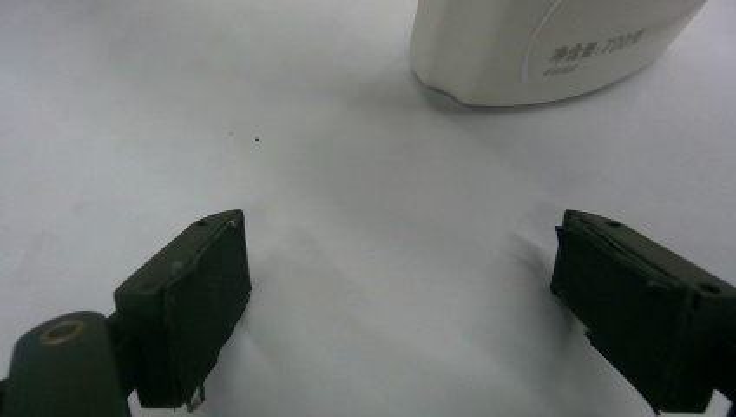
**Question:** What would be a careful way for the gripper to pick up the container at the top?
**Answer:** Close the jaws gently around opposite sides of its body and keep it upright as it lifts.

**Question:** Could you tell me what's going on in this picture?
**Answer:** Two dark gripper jaws are held open above a plain white surface, with the lower part of a pale container with grey printing standing near the top right.

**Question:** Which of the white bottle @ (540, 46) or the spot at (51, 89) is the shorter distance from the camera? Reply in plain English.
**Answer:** It's the white bottle @ (540, 46).

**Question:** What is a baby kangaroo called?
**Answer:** A joey

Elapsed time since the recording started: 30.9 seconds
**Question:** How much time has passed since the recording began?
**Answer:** 30.9 seconds

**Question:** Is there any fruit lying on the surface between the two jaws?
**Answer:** No, there is no fruit between the jaws.

